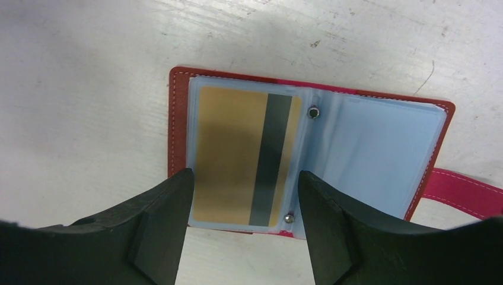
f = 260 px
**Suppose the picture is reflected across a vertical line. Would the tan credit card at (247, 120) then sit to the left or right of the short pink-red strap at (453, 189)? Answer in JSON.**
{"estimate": "right"}

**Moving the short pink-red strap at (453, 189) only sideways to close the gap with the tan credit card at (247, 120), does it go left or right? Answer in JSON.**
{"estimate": "left"}

